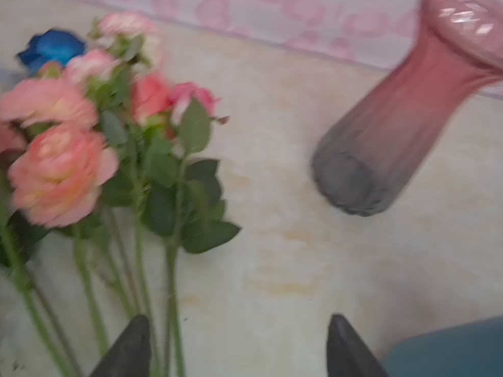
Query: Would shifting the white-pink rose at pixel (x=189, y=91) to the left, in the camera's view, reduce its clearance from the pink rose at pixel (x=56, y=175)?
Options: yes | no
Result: yes
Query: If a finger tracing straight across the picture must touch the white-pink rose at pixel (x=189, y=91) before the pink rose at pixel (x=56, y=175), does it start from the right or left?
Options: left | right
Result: right
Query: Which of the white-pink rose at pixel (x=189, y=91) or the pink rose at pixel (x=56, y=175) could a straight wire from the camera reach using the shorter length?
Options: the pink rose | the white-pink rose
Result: the pink rose
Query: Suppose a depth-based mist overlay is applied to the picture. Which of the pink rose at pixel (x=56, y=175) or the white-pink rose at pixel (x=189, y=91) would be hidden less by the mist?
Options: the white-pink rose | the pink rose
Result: the pink rose
